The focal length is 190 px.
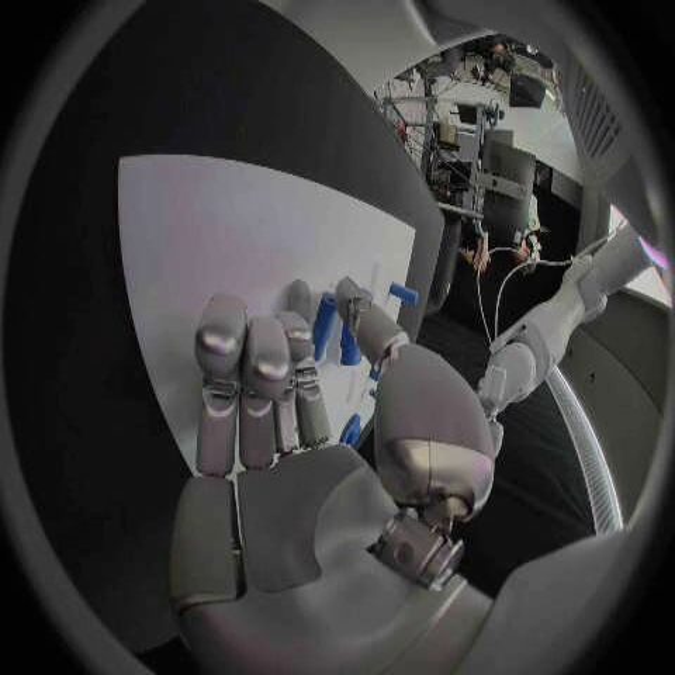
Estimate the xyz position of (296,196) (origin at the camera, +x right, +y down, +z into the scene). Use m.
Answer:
(-0.023, -0.072, 0.107)

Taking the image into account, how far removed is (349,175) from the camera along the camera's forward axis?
0.449ft

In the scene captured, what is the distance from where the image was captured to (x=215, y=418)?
0.07 m

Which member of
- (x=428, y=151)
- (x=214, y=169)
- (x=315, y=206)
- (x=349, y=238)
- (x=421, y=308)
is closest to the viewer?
(x=214, y=169)

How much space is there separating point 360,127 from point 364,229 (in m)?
0.08

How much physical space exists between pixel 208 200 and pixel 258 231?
0.105ft

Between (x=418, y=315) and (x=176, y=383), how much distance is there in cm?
64.9

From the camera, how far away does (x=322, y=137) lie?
103mm

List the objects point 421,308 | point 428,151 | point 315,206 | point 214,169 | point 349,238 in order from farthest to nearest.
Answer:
1. point 428,151
2. point 421,308
3. point 349,238
4. point 315,206
5. point 214,169

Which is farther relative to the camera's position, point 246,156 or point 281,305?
point 281,305

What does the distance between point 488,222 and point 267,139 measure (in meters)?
1.40

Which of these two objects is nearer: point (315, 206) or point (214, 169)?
point (214, 169)

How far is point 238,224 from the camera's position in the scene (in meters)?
0.09

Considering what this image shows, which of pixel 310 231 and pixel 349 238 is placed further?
pixel 349 238

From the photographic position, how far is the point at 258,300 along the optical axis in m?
0.11

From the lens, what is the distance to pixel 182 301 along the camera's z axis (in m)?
0.07

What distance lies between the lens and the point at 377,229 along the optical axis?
19.9 cm

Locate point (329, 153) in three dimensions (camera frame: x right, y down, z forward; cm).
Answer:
(-0.2, -10.7, 11.4)

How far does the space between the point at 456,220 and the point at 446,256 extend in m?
0.24

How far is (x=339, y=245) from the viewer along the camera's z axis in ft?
0.51

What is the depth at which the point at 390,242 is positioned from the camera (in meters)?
0.24

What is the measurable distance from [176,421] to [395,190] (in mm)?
288

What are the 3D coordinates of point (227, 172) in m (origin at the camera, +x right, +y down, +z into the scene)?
(-0.052, -0.065, 0.070)
